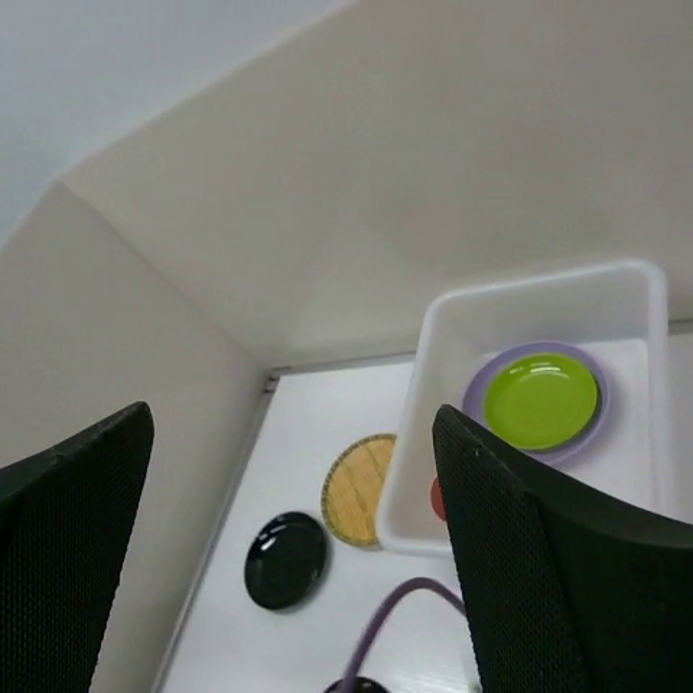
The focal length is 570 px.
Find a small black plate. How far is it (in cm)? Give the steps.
Position in the image: (286, 562)
Endpoints: (270, 609), (302, 512)
Size in pixels = √((302 − 270)² + (609 − 512)²) = 102 px
True size ≈ 14.7 cm
Depth = focal length × true size ÷ size in pixels = 570 × 14.7 ÷ 102 = 82.1 cm
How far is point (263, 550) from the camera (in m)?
0.90
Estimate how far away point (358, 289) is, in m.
0.91
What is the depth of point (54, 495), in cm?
9.3
